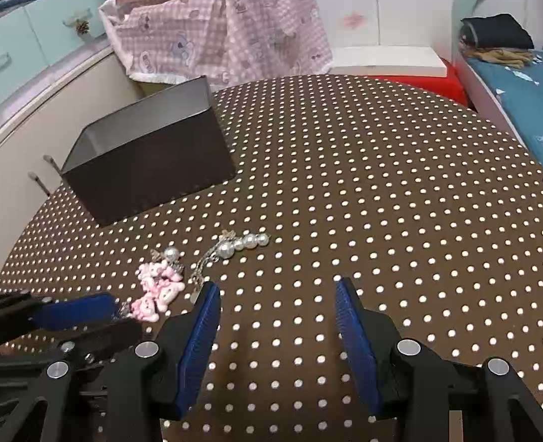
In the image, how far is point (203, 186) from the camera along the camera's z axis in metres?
0.26

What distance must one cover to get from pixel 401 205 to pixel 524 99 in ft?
3.33

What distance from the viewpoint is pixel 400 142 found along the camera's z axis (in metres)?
0.25

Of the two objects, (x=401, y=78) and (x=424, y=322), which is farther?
(x=401, y=78)

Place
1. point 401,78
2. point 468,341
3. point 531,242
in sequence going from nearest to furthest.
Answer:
point 468,341 < point 531,242 < point 401,78

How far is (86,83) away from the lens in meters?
0.76

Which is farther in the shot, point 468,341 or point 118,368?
point 468,341

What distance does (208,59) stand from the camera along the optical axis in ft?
2.50

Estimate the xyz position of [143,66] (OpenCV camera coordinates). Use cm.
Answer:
(-41.6, -50.0, 85.8)

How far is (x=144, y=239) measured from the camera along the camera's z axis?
23.8 cm

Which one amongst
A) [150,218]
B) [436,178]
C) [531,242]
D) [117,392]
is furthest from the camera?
[150,218]

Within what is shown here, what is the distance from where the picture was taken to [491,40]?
87.7cm

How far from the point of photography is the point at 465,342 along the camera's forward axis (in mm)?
131

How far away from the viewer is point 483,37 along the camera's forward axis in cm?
88.5

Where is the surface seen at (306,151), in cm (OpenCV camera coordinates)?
(3.1, -6.0, 26.7)

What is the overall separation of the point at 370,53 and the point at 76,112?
1226 mm

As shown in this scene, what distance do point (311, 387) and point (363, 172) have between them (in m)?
0.16

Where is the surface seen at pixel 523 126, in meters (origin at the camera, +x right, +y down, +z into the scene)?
(0.737, -0.272, 0.653)

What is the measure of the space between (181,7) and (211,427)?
0.94m

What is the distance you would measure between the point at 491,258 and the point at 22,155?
2.983 ft

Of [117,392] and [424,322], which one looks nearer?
[117,392]

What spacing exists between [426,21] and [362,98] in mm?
1328

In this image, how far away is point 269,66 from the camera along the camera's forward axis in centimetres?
86.5
